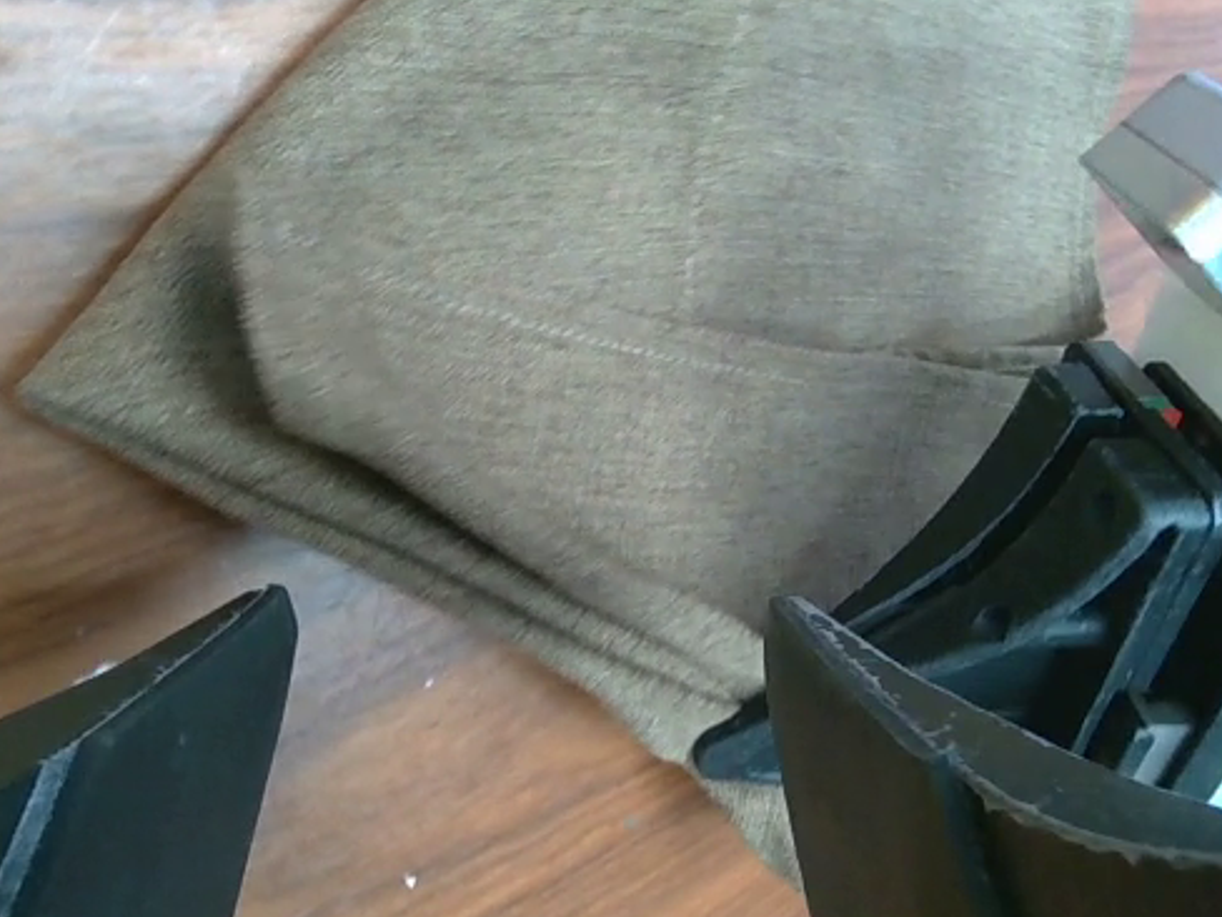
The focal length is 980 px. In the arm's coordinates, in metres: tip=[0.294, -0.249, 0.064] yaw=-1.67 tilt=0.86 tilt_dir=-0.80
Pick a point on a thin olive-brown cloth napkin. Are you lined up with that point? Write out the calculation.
Thin olive-brown cloth napkin: at (609, 296)
Where the gripper would land, going straight down: (379, 539)
Offset right in the picture ≈ 0.058 m
Offset up in the picture ≈ 0.043 m
Picture right, in the arm's axes = (cos(yaw), sin(yaw)) = (cos(-1.67), sin(-1.67)) = (-0.099, -0.995)
Picture up, in the arm's axes = (-sin(yaw), cos(yaw)) = (0.995, -0.099)
Move = offset right × picture right + offset up × picture up = 0.058 × (-0.099, -0.995) + 0.043 × (0.995, -0.099) = (0.037, -0.062) m
New position = tip + move = (0.294, -0.249) + (0.037, -0.062) = (0.331, -0.311) m
Distance to move = √(0.037² + (-0.062)²) = 0.072 m
Lined up (within 0.02 m)? 0.072 ≥ 0.02, so no
